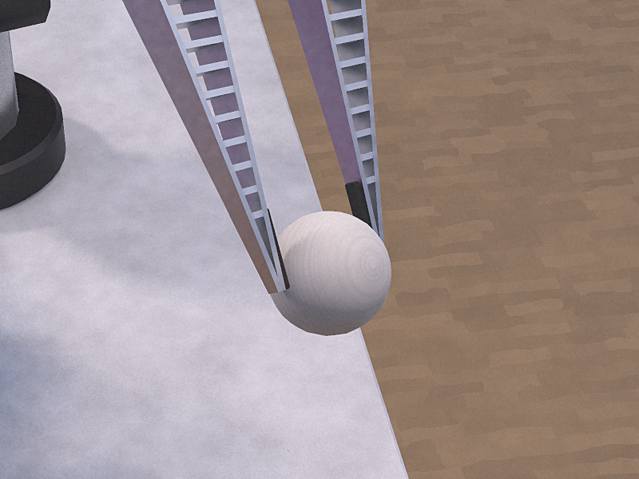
<question>Width of the ball at column 332, row 273 please.</question>
<answer>0.036 m</answer>
<question>What's the distance from my viewpoint to the ball at column 332, row 273?</question>
<answer>0.524 m</answer>
